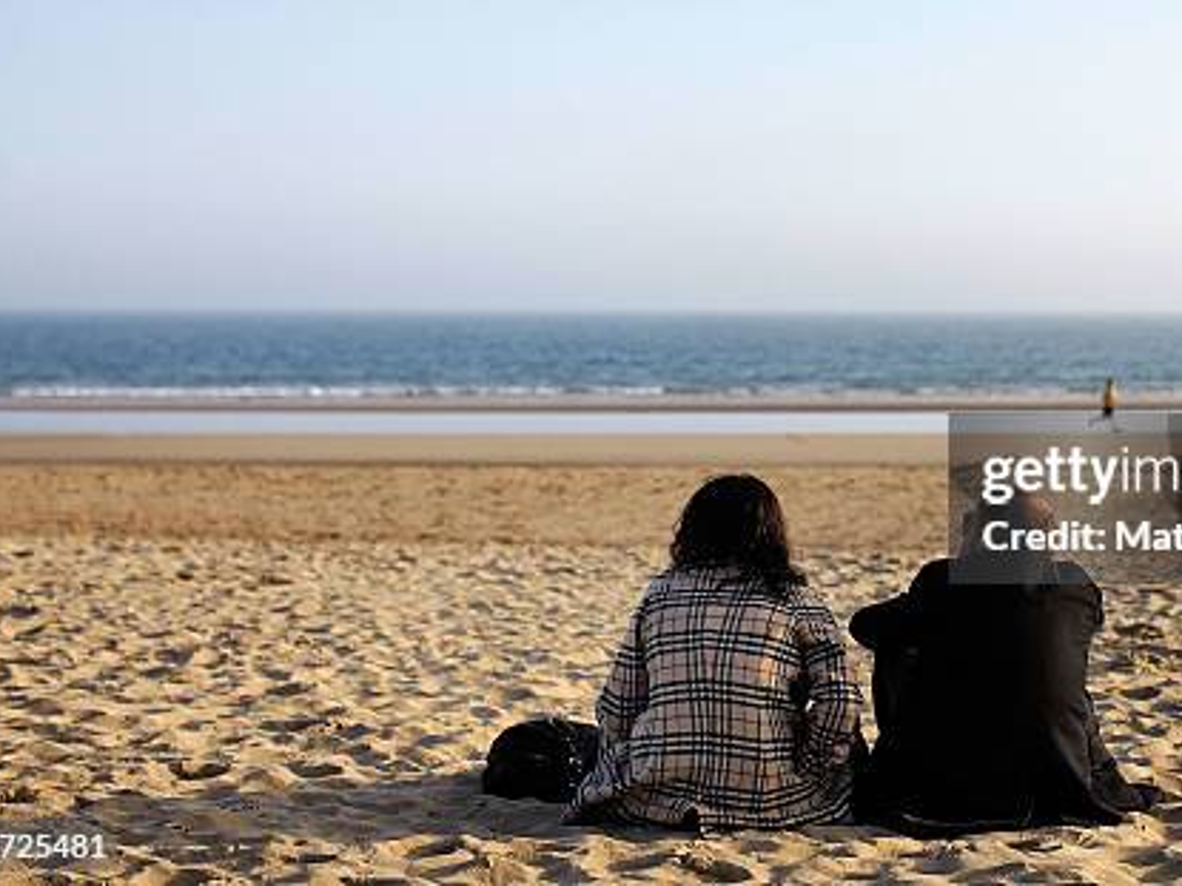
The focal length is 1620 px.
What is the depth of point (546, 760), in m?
5.219
